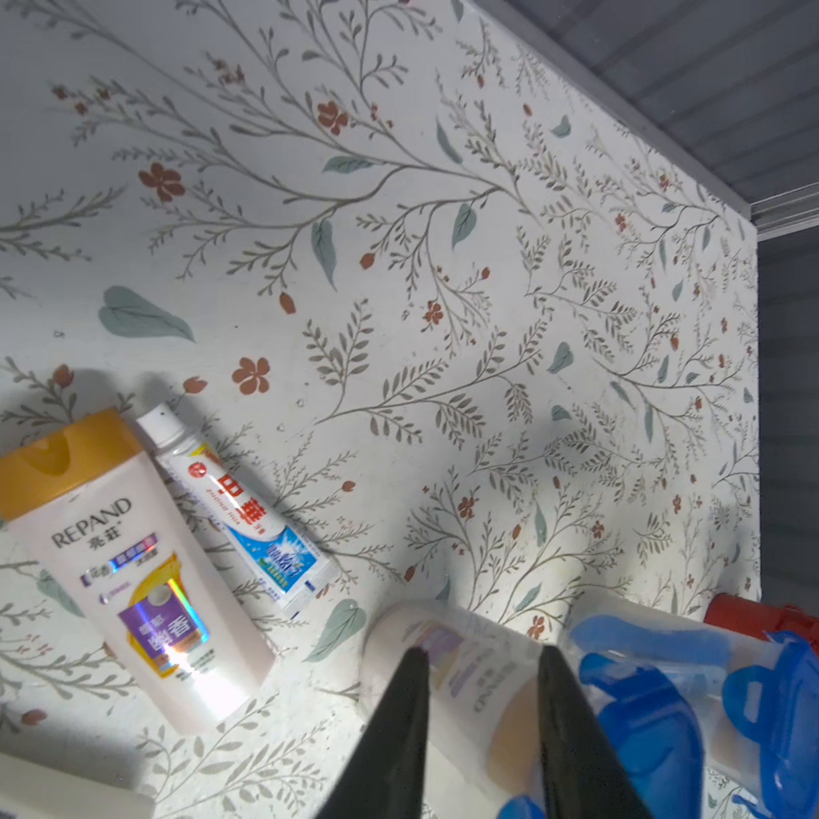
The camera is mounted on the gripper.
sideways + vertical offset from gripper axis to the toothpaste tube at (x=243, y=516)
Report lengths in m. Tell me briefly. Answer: It's 0.097 meters to the left and 0.036 meters down.
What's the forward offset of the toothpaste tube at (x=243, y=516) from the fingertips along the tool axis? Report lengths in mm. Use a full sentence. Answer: Projected onto the approach axis, the distance from the fingertips to the toothpaste tube at (x=243, y=516) comes to 90 millimeters.
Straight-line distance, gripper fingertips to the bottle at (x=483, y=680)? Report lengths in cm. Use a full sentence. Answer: Right now, the bottle at (x=483, y=680) is 9.7 centimeters from the gripper tips.
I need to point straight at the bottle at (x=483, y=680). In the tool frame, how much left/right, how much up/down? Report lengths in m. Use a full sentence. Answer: The gripper should go 0.003 meters to the right and 0.081 meters down.
